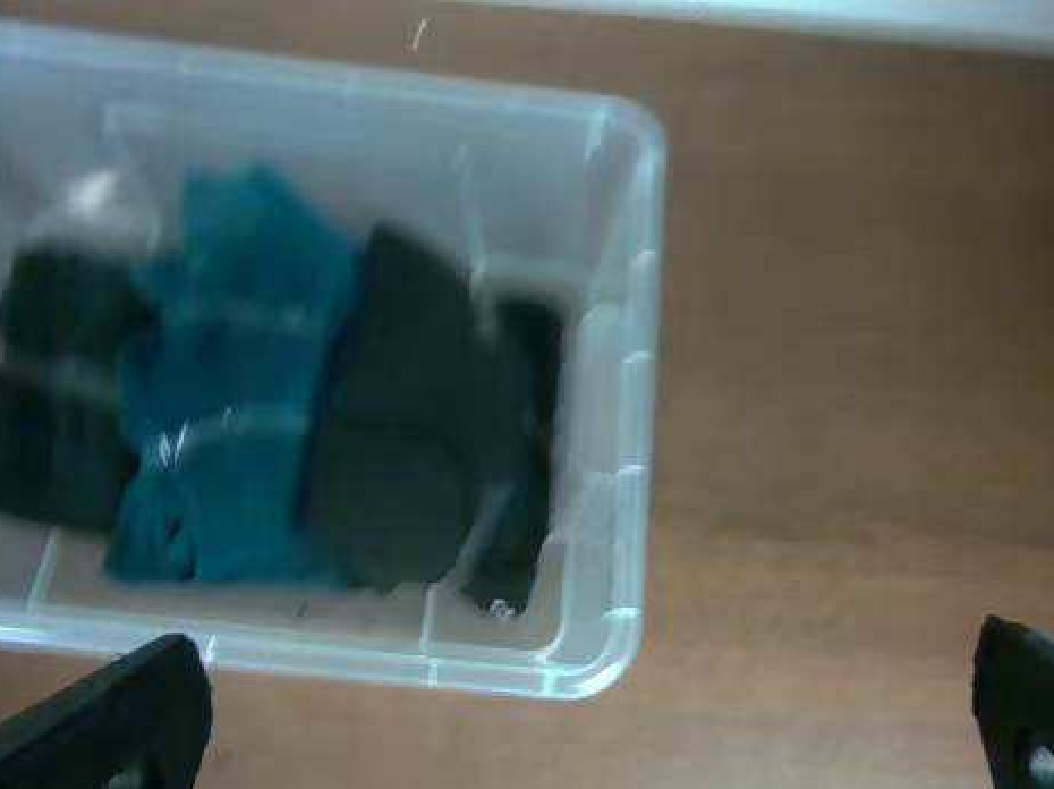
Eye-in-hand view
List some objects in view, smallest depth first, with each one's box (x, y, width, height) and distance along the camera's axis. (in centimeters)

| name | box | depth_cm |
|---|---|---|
| black folded cloth | [299, 222, 261, 390] | 33.4 |
| teal folded cloth | [104, 168, 256, 417] | 35.5 |
| black folded cloth | [0, 245, 156, 129] | 39.4 |

